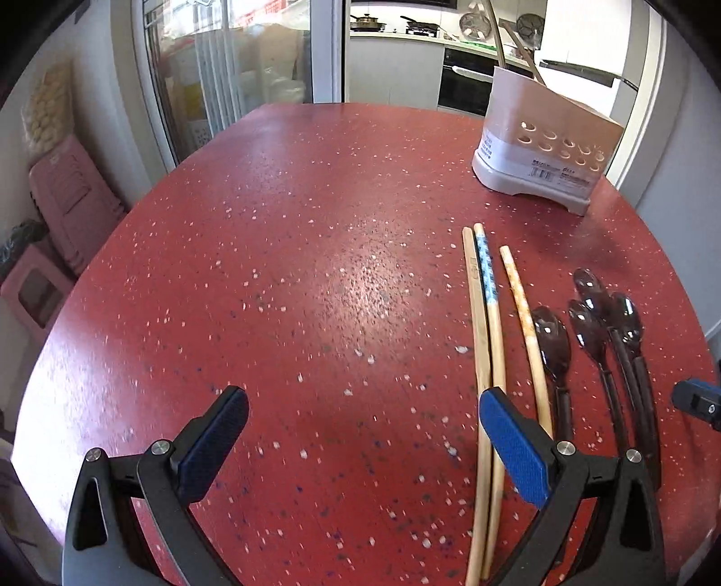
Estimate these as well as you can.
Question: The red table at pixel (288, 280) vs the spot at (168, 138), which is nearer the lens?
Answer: the red table at pixel (288, 280)

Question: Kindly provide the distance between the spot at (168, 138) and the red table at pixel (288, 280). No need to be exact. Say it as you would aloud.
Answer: thirty-nine inches

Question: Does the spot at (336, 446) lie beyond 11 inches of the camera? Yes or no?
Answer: no

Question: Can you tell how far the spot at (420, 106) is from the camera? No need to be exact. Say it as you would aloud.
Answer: sixty inches

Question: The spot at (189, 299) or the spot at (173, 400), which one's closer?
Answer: the spot at (173, 400)

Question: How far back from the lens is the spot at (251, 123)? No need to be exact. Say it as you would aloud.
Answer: fifteen inches

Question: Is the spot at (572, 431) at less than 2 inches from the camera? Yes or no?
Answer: no

